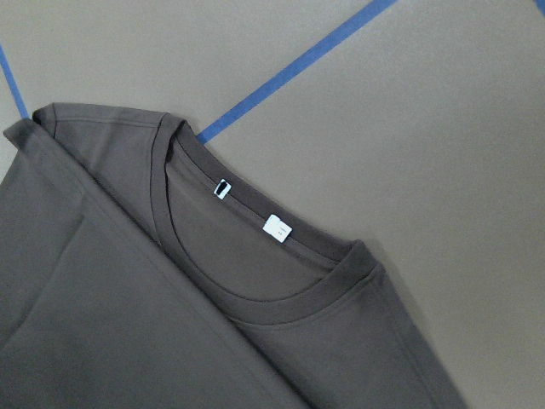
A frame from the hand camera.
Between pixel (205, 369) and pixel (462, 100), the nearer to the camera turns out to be pixel (462, 100).
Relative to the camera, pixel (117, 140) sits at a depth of 34cm.
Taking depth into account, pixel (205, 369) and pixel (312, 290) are 11cm apart.
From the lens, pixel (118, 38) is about 35cm away.
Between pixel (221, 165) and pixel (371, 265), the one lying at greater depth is pixel (221, 165).
